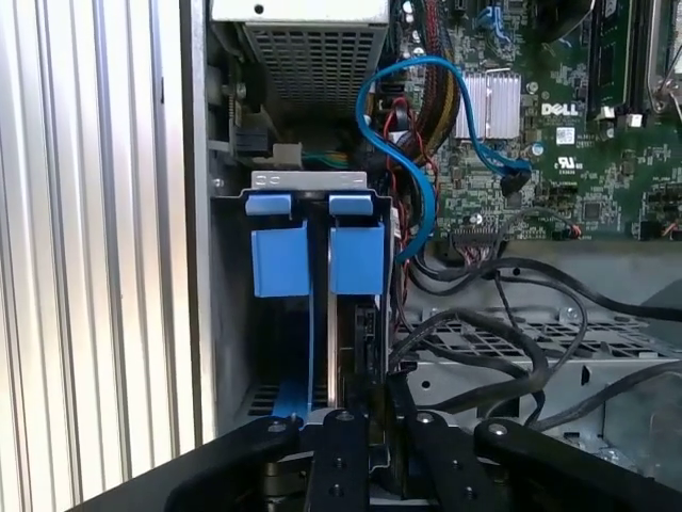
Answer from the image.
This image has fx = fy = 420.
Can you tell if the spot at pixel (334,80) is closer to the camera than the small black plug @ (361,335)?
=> No.
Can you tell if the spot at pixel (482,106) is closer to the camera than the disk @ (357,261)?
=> No.
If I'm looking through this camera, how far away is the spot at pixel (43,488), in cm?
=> 32.2 cm.
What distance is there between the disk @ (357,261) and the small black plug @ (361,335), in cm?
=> 3.1 cm.
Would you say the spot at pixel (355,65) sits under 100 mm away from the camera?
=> No.
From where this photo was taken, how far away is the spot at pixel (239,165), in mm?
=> 175 mm.
